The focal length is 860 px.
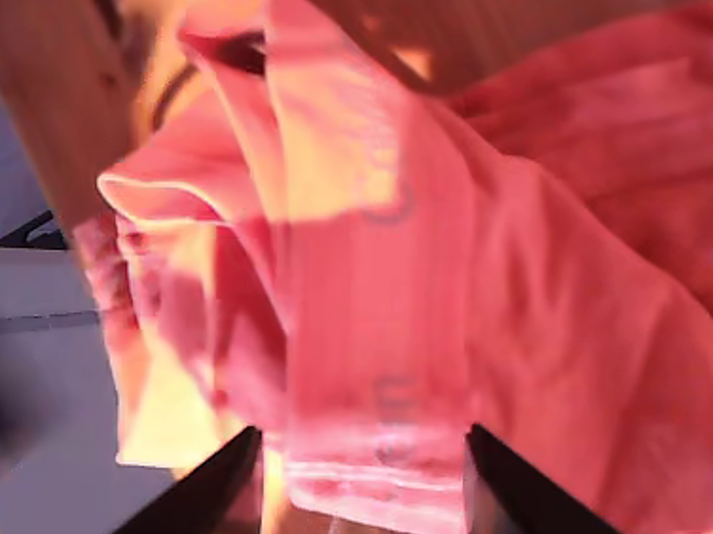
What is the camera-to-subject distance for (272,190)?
160 millimetres

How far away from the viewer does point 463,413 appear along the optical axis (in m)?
0.156

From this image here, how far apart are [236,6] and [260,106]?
0.98 inches

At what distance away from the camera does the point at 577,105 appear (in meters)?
0.198

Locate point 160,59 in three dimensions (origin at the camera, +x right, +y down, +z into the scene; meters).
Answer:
(-0.056, -0.059, 0.246)

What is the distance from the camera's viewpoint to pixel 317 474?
155 mm

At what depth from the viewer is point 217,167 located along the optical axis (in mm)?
172

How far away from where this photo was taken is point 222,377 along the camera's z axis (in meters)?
0.176

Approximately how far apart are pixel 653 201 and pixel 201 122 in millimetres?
100

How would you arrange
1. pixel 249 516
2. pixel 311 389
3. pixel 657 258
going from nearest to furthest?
pixel 249 516
pixel 311 389
pixel 657 258

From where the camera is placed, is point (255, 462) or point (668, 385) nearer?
point (255, 462)

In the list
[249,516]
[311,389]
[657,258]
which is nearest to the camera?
[249,516]

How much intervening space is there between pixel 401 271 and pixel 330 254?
0.013 metres

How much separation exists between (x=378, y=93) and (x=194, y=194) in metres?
0.042

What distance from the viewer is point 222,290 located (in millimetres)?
176

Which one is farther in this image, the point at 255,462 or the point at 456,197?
the point at 456,197

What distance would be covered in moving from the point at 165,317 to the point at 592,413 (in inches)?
3.62

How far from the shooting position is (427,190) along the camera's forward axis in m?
0.163

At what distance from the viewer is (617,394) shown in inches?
6.69

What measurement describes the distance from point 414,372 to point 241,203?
0.046 m

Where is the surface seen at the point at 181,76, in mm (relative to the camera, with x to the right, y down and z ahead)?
(-50, -54, 245)

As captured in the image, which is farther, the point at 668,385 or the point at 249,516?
the point at 668,385

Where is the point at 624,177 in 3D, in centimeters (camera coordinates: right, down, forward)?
(6.0, -2.0, 19.5)
